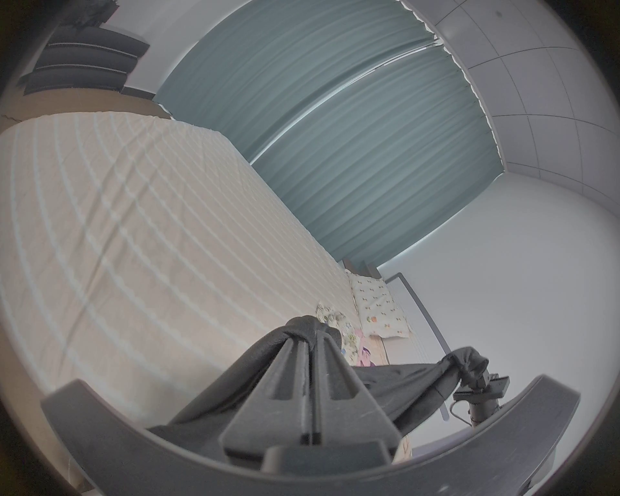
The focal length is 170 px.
Q: At what distance from the camera does the spot at <270, 205> appear, in m?
A: 1.05
Q: Say the depth of the spot at <324, 171>. [m]
A: 1.51
Q: please estimate depth for the spot at <347, 248>
[m]
A: 1.88
Q: Can you tell how far the spot at <282, 97> is from the camera, in m?
A: 1.19
Q: Can you tell me whether the spot at <252, 152> or the spot at <308, 105> is closer to the camera?
A: spot at <308, 105>
Q: i need the depth for the spot at <368, 157>
[m]
A: 1.42
